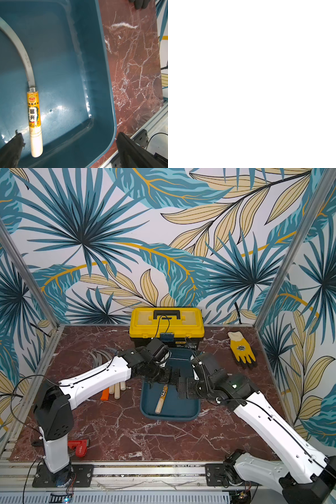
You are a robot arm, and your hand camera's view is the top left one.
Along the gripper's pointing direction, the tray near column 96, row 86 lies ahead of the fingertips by 14 centimetres.
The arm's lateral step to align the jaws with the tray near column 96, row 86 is 6 centimetres right.
